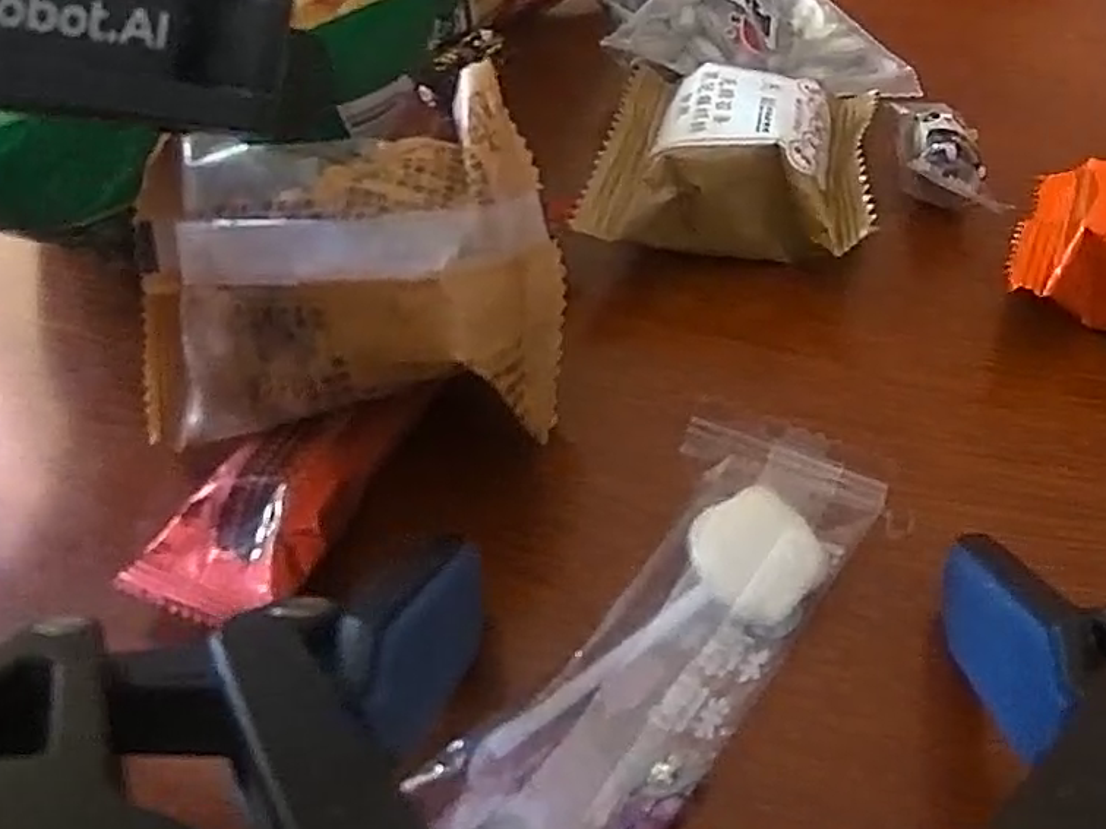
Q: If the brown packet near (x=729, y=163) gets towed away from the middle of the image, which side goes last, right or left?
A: left
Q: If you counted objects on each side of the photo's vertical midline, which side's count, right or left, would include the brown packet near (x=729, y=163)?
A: right
